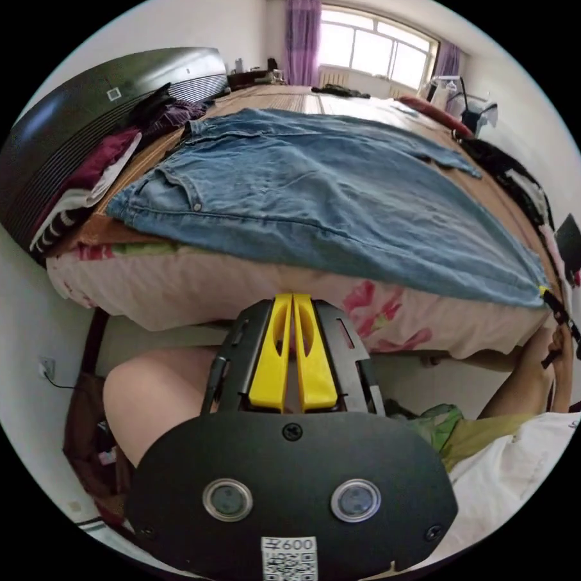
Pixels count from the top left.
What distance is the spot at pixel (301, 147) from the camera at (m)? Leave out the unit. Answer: 0.397
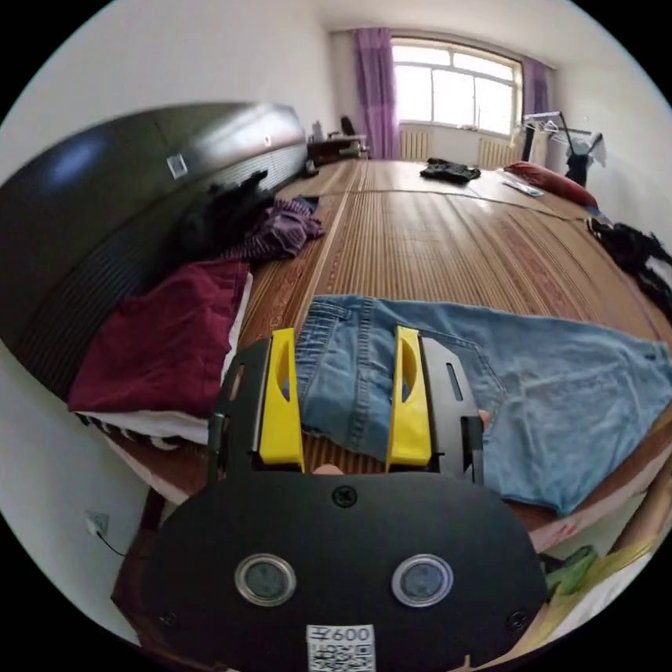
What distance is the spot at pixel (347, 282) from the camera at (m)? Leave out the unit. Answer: 0.619
